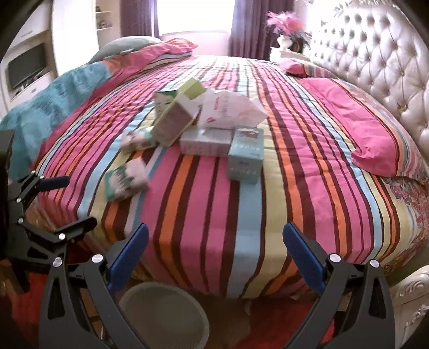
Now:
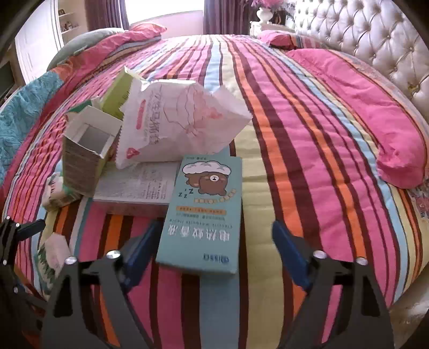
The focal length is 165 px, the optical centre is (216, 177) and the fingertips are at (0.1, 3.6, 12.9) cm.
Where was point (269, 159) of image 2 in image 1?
[276, 141]
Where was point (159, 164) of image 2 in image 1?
[221, 129]
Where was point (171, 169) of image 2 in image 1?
[228, 132]
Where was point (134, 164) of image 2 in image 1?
[206, 127]
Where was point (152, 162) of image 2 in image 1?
[218, 128]
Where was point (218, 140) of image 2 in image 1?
[252, 121]
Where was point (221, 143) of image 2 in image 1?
[253, 124]
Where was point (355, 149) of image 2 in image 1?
[334, 145]
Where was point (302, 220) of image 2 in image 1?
[294, 169]
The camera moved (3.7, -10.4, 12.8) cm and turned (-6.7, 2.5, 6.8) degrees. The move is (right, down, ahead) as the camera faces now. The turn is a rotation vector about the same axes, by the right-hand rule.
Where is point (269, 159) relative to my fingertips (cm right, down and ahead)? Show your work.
In image 1: (276, 141)
Lens distortion: too large to triangulate
Estimated depth ~ 18.4 cm
Right of the camera ~ 6.2 cm
Down from the camera ~ -2.0 cm
Offset = (right, down, depth) - fingertips = (6.2, -2.0, 18.4) - (0.1, 3.6, 12.9) = (6.1, -5.6, 5.5) cm
Would closing now pinch that exact spot? no
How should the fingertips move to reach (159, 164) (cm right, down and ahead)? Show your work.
In image 1: (221, 129)
Lens distortion: small
Corrected for the turn = (221, 129) rotated by (6.7, -2.5, -6.8) degrees = (207, 107)
Disparity in y = 107 - 164 = -57 px
Pixels from centre = 107 - 177 = -70 px
Depth = (focal length * move down - pixels from centre * move ahead) / disparity = (165 * (-10.4) - (-70) * 12.8) / (-57) = (-1716 - (-896)) / (-57) = -820 / (-57) = 14.4 cm
Right of the camera ~ -5.3 cm
Down from the camera ~ -1.2 cm
Offset = (right, down, depth) - fingertips = (-5.3, -1.2, 14.4) - (0.1, 3.6, 12.9) = (-5.4, -4.8, 1.5) cm
Would closing now pinch that exact spot? no
